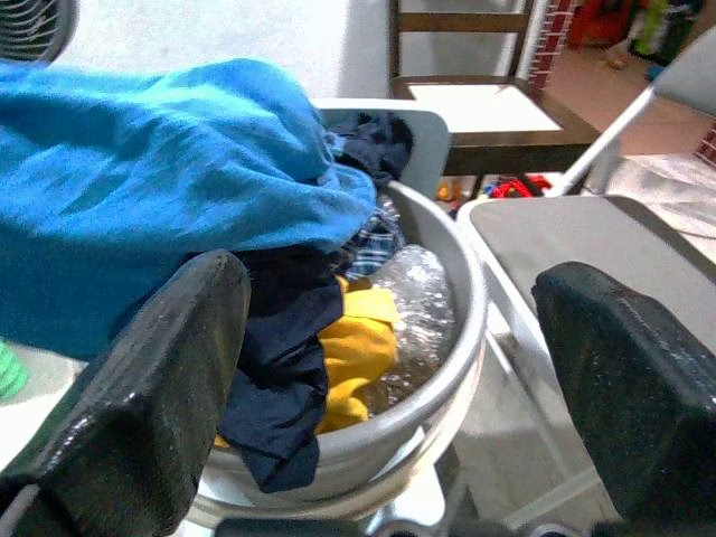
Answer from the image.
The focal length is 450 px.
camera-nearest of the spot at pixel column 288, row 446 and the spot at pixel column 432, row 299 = spot at pixel column 288, row 446
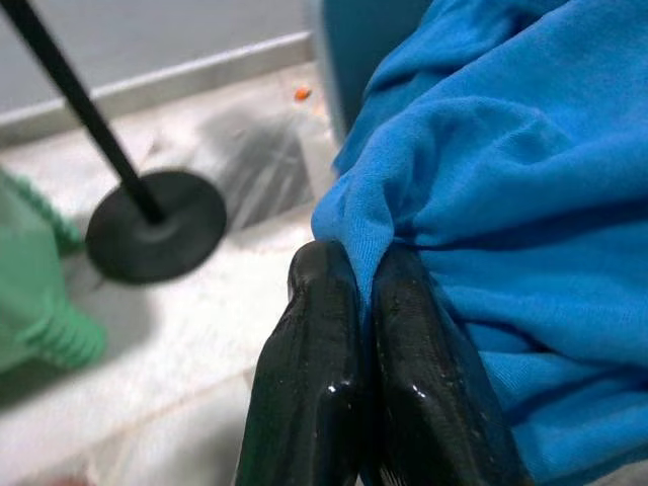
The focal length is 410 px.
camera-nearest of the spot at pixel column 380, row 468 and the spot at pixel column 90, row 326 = spot at pixel column 380, row 468
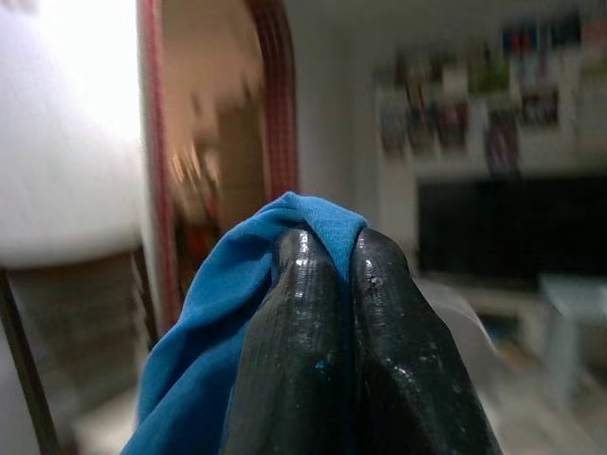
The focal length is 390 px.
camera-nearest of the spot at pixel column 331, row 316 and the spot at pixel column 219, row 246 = spot at pixel column 331, row 316
